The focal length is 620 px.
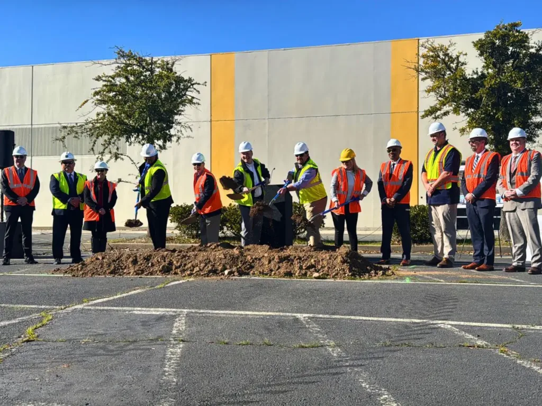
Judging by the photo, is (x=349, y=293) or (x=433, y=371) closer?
(x=433, y=371)

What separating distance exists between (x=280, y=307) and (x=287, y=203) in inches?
183

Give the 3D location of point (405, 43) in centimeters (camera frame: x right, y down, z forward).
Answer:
(478, -571, 2216)

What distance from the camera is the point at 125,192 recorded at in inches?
989

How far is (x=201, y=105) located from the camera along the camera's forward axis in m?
24.3

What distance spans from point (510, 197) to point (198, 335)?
592 cm

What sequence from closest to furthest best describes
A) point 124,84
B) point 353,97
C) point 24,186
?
point 24,186 < point 124,84 < point 353,97

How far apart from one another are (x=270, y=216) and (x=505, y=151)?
324 inches

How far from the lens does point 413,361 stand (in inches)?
171

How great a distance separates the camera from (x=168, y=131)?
16906mm

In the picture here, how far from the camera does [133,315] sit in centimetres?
591

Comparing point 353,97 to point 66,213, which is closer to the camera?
point 66,213

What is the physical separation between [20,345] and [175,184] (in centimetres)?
1983

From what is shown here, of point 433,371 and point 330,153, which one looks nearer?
point 433,371

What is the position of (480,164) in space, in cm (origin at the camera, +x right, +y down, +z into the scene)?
(319, -59, 948)

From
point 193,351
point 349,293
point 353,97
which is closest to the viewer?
point 193,351

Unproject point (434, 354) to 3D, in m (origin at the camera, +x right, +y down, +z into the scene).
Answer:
(1.19, 1.10, 4.52)

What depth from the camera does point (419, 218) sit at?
14648mm

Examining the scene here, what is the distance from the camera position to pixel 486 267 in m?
9.31

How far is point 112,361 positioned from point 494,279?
18.4 feet

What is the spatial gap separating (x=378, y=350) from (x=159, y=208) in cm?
657

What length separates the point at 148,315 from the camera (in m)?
5.91

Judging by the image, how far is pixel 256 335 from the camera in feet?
16.7
